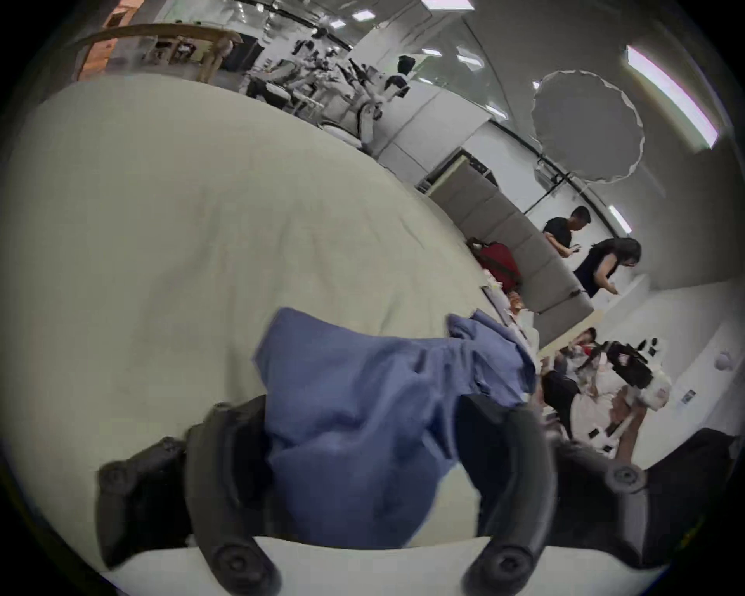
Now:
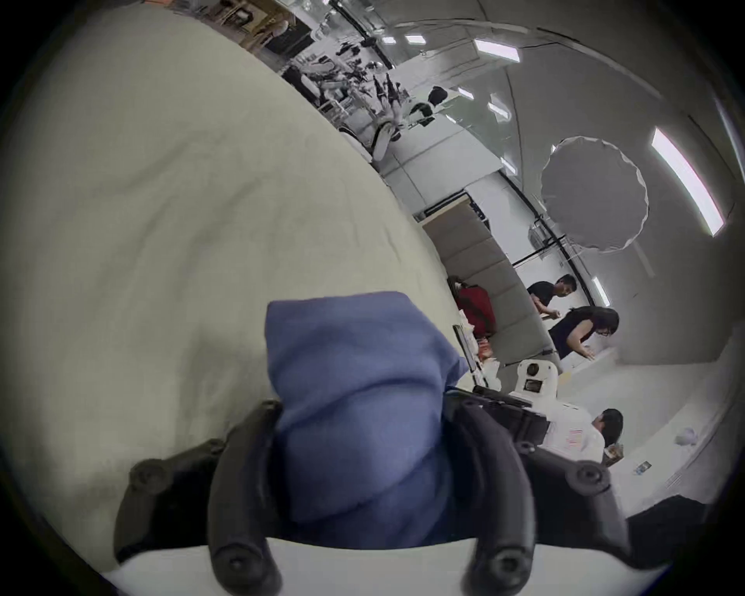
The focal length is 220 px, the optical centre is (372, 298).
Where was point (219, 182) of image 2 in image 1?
[264, 235]
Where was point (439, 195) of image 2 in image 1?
[436, 159]
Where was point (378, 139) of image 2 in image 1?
[362, 122]
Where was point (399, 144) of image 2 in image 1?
[383, 121]
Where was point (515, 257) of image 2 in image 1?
[526, 203]
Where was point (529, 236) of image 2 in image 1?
[536, 178]
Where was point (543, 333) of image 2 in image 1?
[568, 275]
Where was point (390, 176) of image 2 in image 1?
[384, 154]
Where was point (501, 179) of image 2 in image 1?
[493, 126]
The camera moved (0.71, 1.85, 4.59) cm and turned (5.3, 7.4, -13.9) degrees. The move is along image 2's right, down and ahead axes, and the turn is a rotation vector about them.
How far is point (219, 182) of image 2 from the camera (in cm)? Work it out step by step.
Same point in image 1: (264, 235)
Lens distortion: too large to triangulate
Estimated depth ≈ 11.5 cm
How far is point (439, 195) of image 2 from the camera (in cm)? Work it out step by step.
Same point in image 1: (436, 159)
Lens distortion: too large to triangulate
Estimated depth ≈ 265.5 cm
